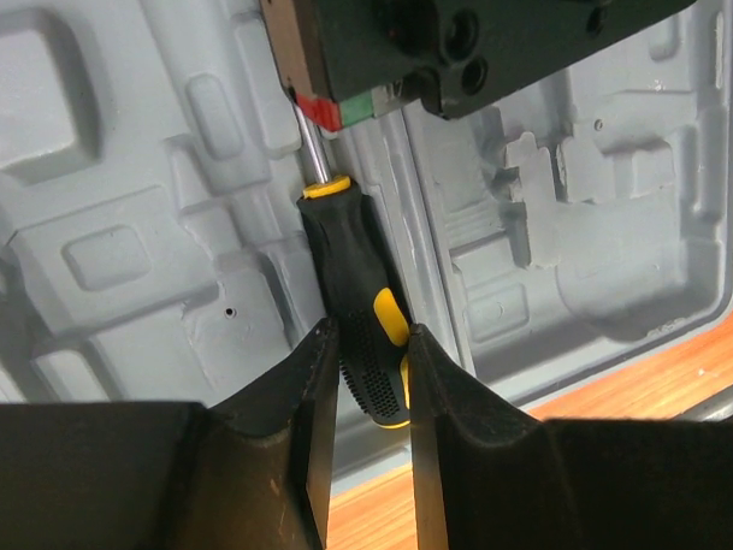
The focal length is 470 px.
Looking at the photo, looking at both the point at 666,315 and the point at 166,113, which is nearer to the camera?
the point at 166,113

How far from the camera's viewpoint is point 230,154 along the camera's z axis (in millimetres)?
126

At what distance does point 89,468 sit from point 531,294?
160mm

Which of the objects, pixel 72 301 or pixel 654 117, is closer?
pixel 72 301

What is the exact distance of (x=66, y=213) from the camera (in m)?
0.122

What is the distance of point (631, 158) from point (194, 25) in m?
0.140

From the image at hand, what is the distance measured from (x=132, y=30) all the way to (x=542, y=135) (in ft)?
0.392

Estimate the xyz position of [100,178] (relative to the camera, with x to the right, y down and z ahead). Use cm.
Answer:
(-6.9, -2.5, 12.1)

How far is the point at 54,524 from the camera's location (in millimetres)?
30

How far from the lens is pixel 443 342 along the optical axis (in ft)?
0.501

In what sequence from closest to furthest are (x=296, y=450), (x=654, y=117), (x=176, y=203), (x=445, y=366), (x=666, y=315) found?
1. (x=296, y=450)
2. (x=445, y=366)
3. (x=176, y=203)
4. (x=654, y=117)
5. (x=666, y=315)

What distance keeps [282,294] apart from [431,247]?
46 millimetres

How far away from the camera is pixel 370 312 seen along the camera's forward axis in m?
0.135

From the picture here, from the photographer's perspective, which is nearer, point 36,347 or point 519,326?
point 36,347

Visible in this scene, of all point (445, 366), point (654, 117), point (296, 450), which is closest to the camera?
point (296, 450)

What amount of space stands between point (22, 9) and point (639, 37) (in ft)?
0.558

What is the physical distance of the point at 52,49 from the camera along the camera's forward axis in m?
0.102

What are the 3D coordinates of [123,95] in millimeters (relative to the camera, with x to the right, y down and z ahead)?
(-60, -44, 116)

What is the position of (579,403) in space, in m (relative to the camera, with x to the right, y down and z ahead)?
(0.094, 0.057, 0.205)

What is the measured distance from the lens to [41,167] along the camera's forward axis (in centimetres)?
11.4

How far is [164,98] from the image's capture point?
119 millimetres

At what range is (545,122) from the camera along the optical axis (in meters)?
0.149

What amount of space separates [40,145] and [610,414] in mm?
236
